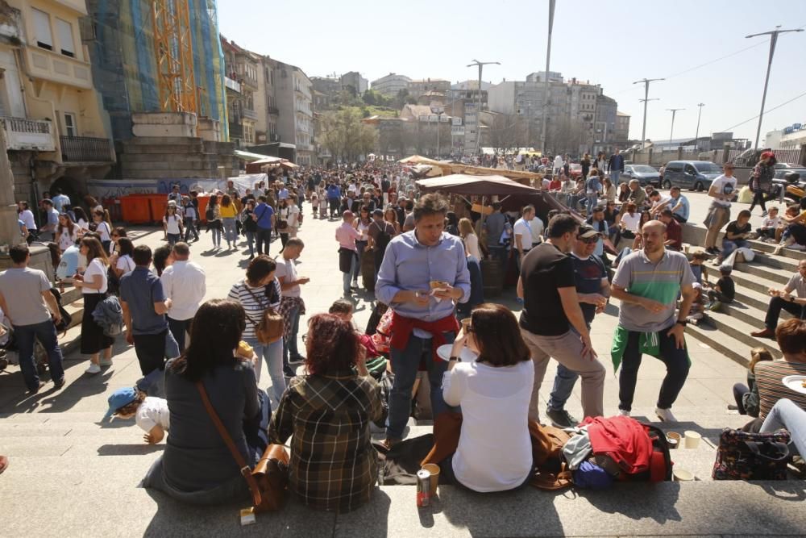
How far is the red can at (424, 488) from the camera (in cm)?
272.7
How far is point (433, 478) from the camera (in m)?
2.797
